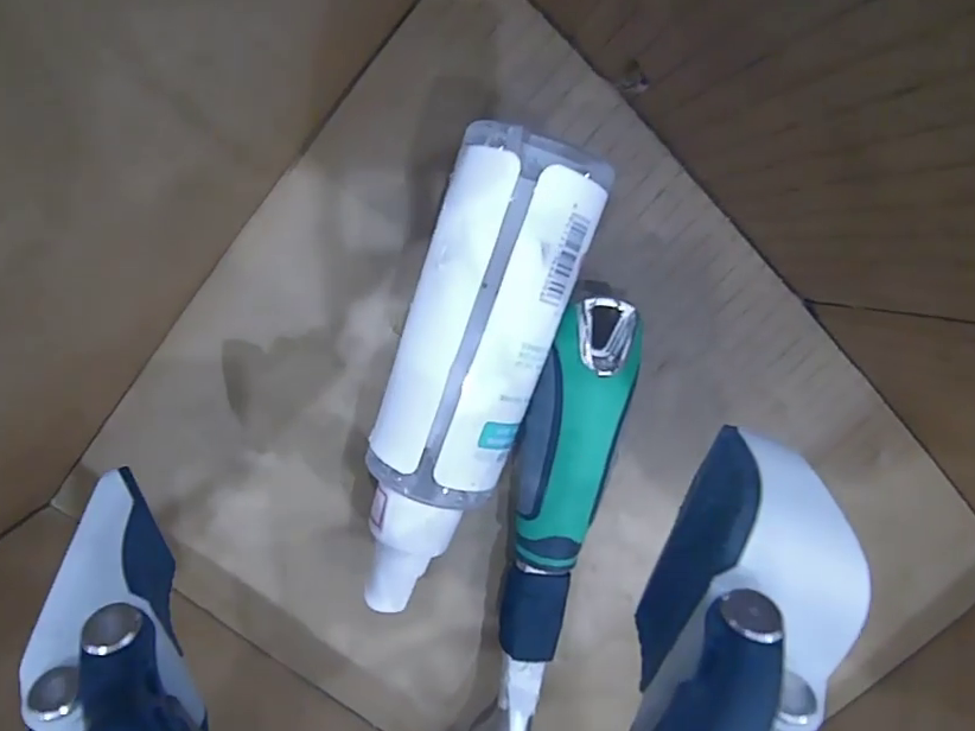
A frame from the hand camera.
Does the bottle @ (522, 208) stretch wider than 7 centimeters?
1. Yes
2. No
2. No
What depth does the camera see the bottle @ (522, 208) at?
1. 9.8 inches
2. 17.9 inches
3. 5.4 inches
3. 5.4 inches
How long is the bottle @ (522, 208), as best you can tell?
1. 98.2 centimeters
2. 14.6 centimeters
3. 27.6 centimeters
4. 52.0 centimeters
2. 14.6 centimeters
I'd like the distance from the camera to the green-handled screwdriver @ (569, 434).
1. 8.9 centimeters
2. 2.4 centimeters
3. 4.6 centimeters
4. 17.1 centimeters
4. 17.1 centimeters
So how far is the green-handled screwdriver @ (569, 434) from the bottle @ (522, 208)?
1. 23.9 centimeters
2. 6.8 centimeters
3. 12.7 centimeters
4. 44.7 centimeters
2. 6.8 centimeters
